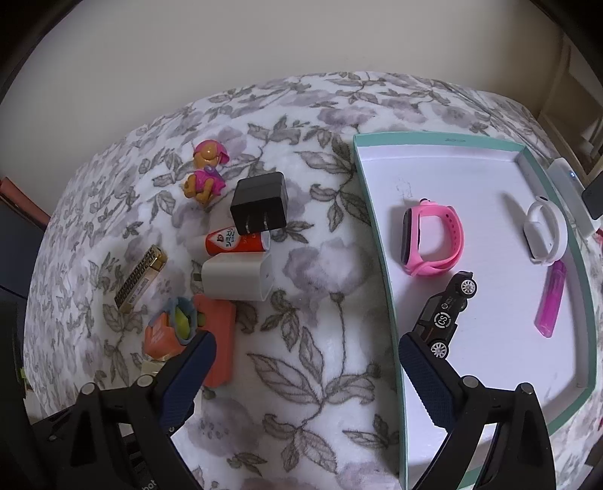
Need to know how much deeper the point at x=337, y=146 is than the point at x=383, y=421. Measure in m. Use a full sentence. -> The point at x=337, y=146 sits deeper in the scene than the point at x=383, y=421, by 0.087 m.
I'm wondering how far the point at x=411, y=257 is from the point at x=276, y=250. Measure in m. Use a full sentence. -> The distance from the point at x=276, y=250 to the point at x=411, y=257 is 0.104 m.
From the viewpoint of this shot, is the point at x=363, y=274 under 0.08 m away? Write 1 for yes and 0 for no. -> 0
Need the farther of the point at x=461, y=421 and the point at x=489, y=368 from the camera. Use a full sentence. -> Of the two, the point at x=461, y=421 and the point at x=489, y=368, the farther is the point at x=489, y=368.
